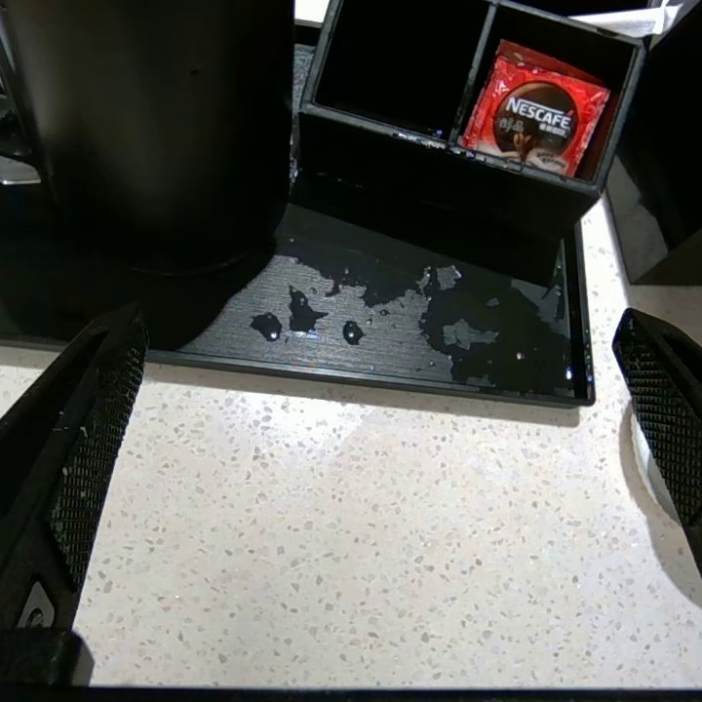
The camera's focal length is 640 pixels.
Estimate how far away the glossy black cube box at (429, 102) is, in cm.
33.4
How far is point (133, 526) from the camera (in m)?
0.319
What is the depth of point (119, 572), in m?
0.312
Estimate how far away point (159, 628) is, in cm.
30.7
